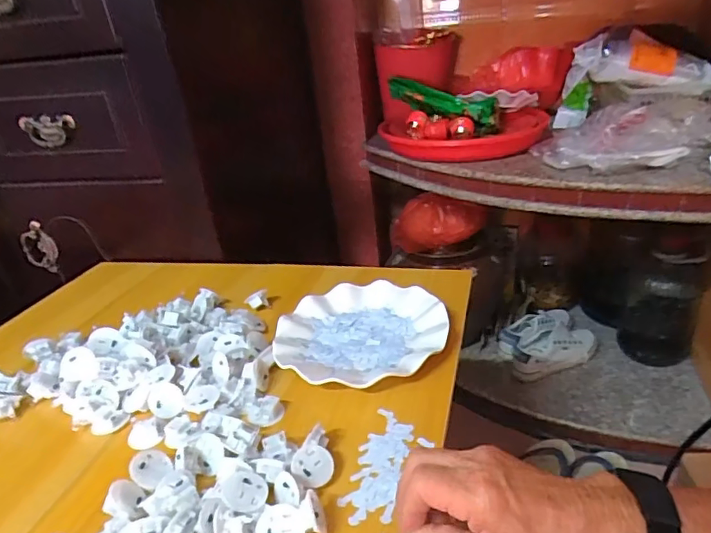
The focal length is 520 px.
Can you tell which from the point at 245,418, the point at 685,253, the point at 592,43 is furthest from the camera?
the point at 685,253

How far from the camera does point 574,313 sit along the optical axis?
1.364m

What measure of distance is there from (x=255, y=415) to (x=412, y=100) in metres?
0.877

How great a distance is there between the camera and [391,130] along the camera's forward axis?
1.065m

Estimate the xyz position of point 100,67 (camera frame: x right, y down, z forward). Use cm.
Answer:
(-34.2, -26.8, 72.2)

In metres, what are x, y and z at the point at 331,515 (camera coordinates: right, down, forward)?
(-0.017, 0.184, 0.382)

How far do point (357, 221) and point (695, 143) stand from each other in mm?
804

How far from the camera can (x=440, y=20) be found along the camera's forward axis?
4.084 ft

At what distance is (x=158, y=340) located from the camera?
589mm

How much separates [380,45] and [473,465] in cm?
108.1

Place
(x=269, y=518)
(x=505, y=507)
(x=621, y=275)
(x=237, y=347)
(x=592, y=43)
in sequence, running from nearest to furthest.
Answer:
(x=505, y=507) < (x=269, y=518) < (x=237, y=347) < (x=592, y=43) < (x=621, y=275)

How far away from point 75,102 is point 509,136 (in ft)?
2.319

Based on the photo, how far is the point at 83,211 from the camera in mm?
854

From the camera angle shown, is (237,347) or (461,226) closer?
(237,347)

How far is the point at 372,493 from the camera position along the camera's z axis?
0.395m

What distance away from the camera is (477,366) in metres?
1.259

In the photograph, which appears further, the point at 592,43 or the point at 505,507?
the point at 592,43

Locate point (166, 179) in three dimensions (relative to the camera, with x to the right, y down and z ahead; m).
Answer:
(-0.283, -0.132, 0.801)

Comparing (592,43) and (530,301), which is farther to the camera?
(530,301)

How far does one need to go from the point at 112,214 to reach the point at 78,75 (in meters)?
0.211

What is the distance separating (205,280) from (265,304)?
0.174 metres

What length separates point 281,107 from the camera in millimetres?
1196

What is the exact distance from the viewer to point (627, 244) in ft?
4.025
